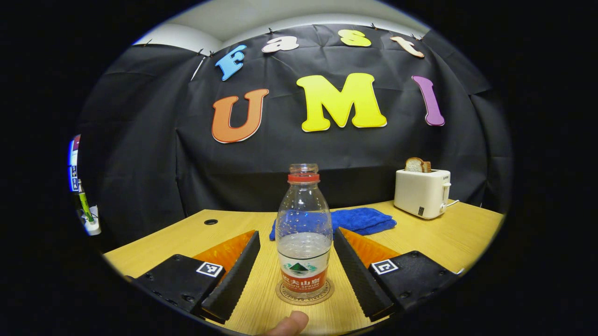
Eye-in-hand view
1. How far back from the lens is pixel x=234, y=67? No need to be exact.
About 0.61 metres.
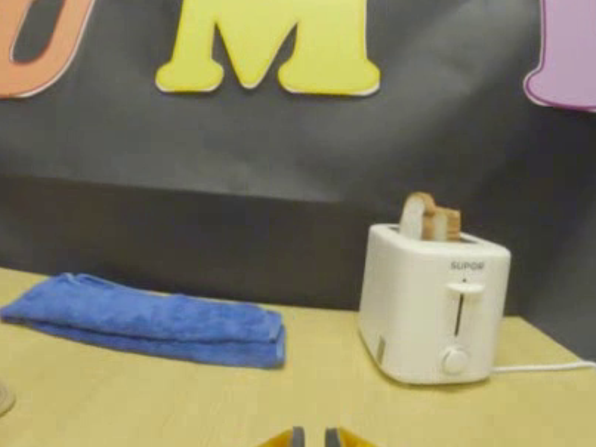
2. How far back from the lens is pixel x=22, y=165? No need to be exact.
About 0.73 metres.
